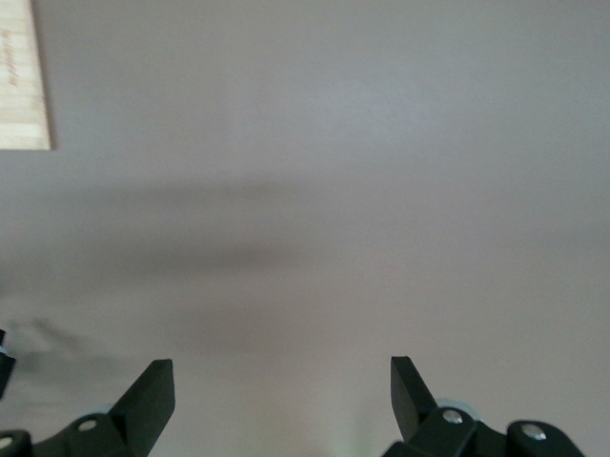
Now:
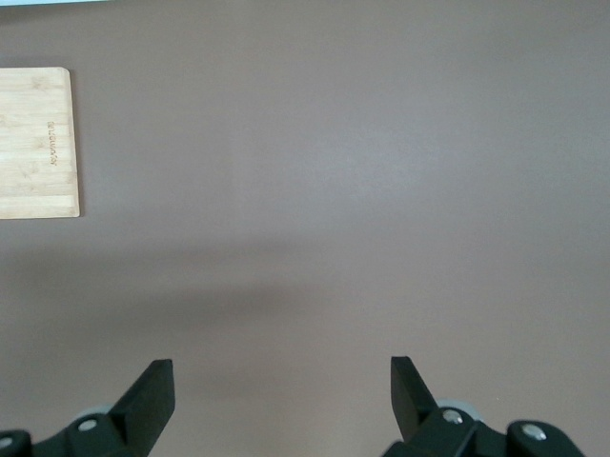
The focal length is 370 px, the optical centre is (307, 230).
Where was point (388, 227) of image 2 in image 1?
[402, 175]
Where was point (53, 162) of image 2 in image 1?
[13, 81]
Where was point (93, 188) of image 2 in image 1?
[65, 117]
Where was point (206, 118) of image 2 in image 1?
[196, 36]
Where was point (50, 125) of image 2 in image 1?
[4, 34]
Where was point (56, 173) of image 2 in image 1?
[17, 96]
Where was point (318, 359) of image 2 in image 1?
[317, 316]
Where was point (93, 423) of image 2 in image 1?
on the gripper
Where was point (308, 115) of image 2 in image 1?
[318, 38]
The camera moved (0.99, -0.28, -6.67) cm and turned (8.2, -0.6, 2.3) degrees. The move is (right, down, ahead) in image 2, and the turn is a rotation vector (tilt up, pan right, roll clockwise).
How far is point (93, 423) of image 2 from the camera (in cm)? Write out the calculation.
Same point in image 1: it moves with the camera, so can't triangulate
Depth by eye ≈ 10.5 cm
